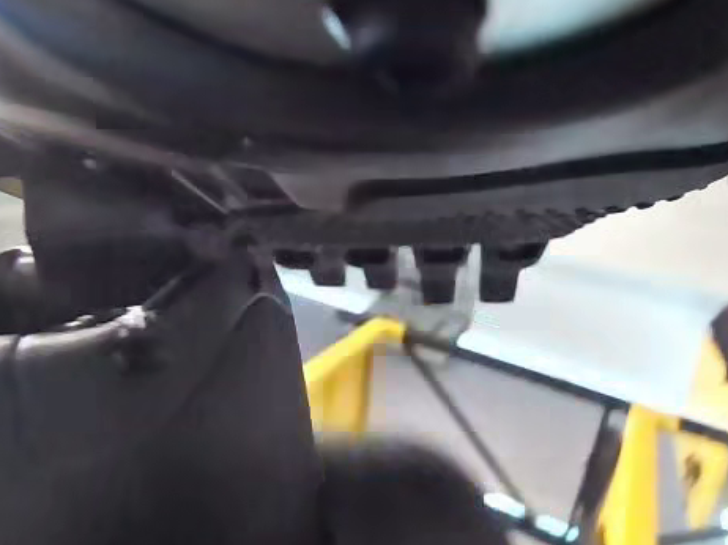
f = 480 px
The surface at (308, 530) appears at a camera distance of 70 millimeters.
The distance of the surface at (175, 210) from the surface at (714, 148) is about 72 millimeters.
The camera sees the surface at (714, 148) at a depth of 63 millimeters.
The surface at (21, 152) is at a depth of 62 millimeters.
